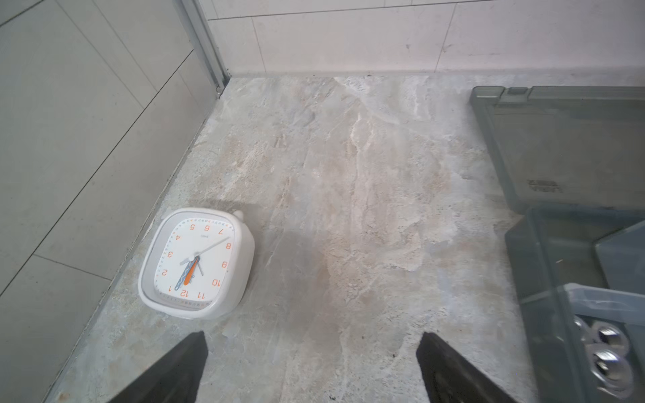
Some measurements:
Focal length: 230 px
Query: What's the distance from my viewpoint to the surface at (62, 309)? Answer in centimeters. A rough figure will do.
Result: 24 cm
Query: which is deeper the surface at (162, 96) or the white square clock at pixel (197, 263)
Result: The surface at (162, 96)
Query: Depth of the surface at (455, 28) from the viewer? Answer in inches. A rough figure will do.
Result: 13 in
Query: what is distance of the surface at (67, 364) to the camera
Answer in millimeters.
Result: 230 mm
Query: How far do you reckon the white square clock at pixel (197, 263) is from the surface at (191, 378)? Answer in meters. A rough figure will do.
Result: 0.14 m
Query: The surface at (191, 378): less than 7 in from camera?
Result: Yes
